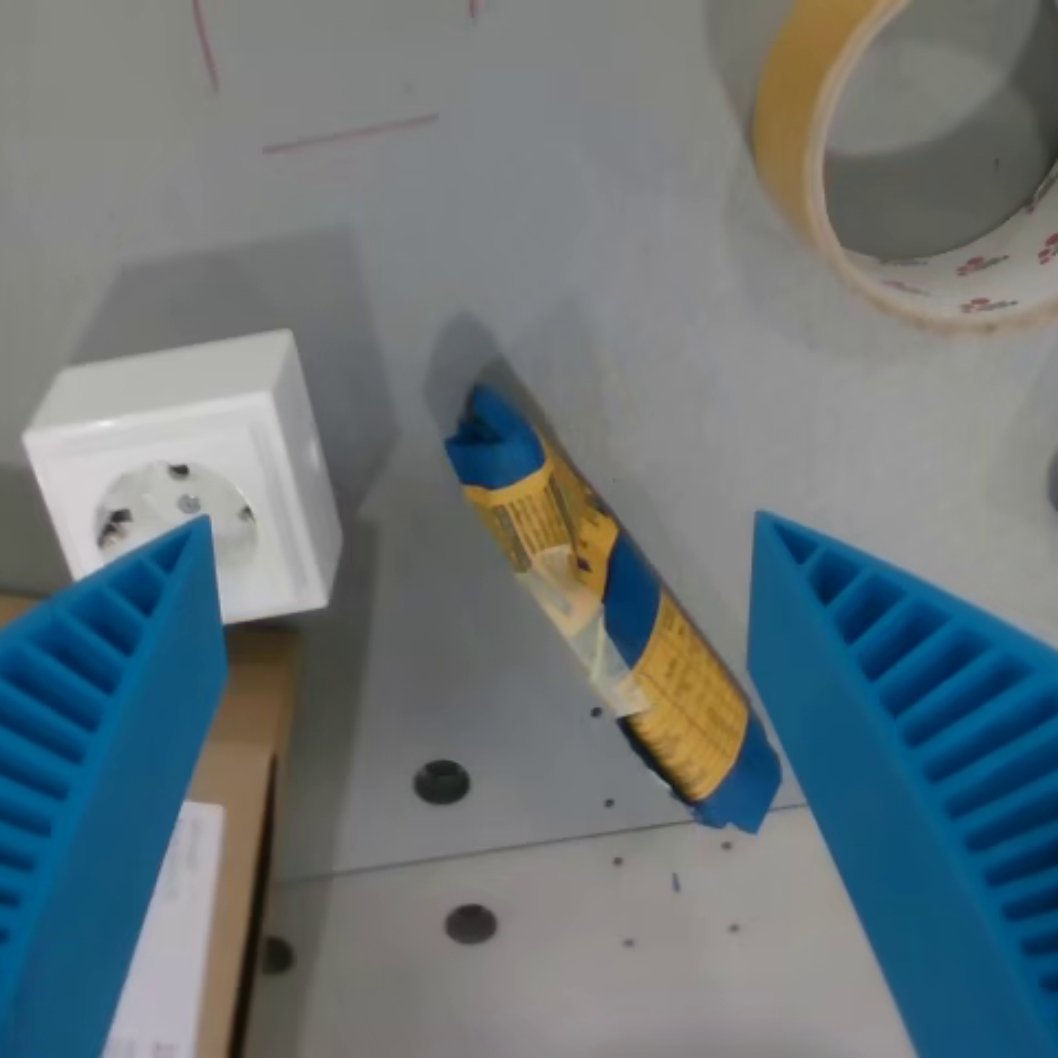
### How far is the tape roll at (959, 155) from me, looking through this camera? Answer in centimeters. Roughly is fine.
34

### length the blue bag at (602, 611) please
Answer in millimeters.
152

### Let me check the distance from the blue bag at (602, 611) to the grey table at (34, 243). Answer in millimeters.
175

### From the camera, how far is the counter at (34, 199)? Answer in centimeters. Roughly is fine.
33

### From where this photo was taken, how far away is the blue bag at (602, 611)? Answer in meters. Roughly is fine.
0.36

